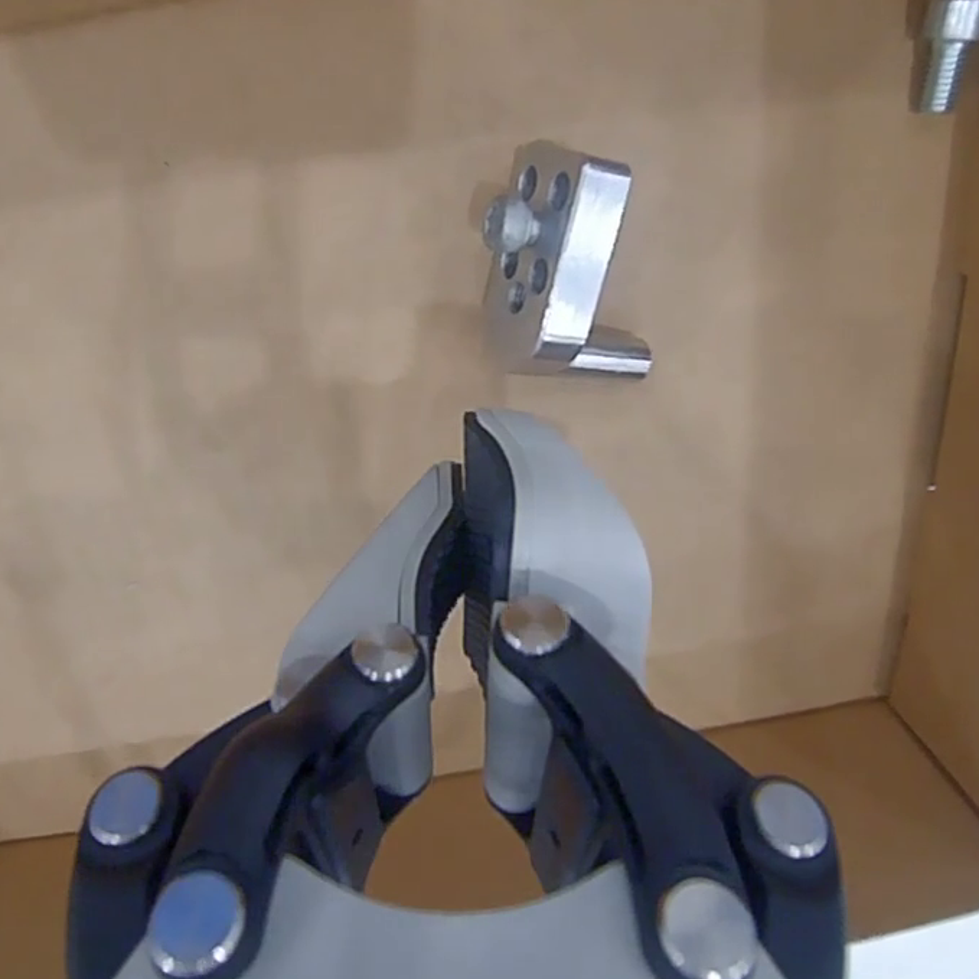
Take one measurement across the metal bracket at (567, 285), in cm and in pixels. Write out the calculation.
Real span ≈ 3.9 cm
Opposite edges: (567, 149), (567, 369)
Apparent span = 369 - 149 = 220 px
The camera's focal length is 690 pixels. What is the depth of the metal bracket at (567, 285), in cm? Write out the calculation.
Distance = focal length × real span / apparent span = 690 × 3.9 / 220 = 12.2 cm
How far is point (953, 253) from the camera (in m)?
0.153
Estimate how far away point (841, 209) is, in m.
0.147
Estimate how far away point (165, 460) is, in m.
0.153
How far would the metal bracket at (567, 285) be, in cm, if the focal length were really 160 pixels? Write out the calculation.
Distance = focal length × real span / apparent span = 160 × 3.9 / 220 = 2.8 cm
